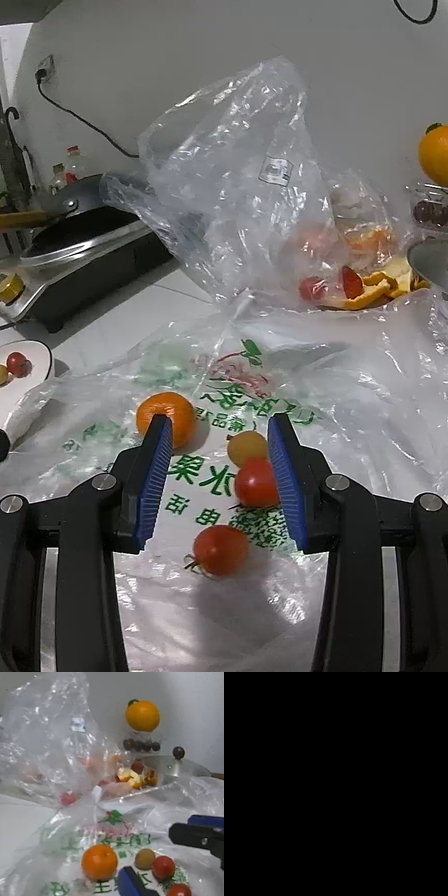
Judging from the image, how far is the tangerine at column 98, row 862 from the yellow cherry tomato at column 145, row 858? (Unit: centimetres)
approximately 6.3 centimetres
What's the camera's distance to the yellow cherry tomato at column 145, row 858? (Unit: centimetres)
approximately 23.6 centimetres
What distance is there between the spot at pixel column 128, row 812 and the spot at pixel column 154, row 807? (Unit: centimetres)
approximately 4.0 centimetres
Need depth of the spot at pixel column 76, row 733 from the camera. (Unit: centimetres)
approximately 38.1 centimetres
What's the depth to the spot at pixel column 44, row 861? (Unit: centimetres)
approximately 21.9 centimetres
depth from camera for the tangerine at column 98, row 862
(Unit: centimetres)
approximately 20.6 centimetres
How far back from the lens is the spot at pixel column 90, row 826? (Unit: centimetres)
approximately 27.3 centimetres
